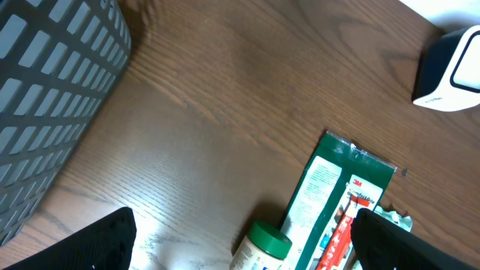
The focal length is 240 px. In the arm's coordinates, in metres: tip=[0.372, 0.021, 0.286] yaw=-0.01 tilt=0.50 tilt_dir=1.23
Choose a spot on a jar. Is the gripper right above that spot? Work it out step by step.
Jar: at (262, 247)
Spot straight below the gripper: (208, 158)
Gap right in the picture ≈ 0.073 m
Gap up in the picture ≈ -0.120 m
Picture right, in the arm's axes = (cos(yaw), sin(yaw)) = (cos(-0.01), sin(-0.01)) = (1.000, -0.010)
Picture up, in the arm's axes = (-sin(yaw), cos(yaw)) = (0.010, 1.000)
Move = gap right × picture right + gap up × picture up = 0.073 × (1.000, -0.010) + (-0.120) × (0.010, 1.000) = (0.072, -0.121) m
Goal = tip + move = (0.372, 0.021) + (0.072, -0.121) = (0.444, -0.100) m
Length of the move = √(0.072² + (-0.121)²) = 0.141 m
Lined up (within 0.02 m)? 0.141 ≥ 0.02, so no
